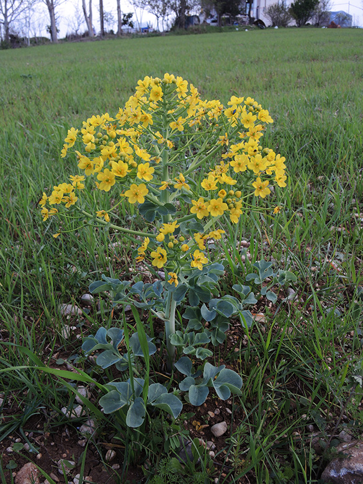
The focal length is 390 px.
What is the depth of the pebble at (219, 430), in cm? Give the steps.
Opposite edges: (211, 432), (227, 424)
Actual size: about 2.5 cm
Apparent size = sqrt((227 - 211)^2 + (432 - 424)^2) = 18 px
Depth = focal length * actual size / apparent size = 390 * 2.5 / 18 = 54.2 cm
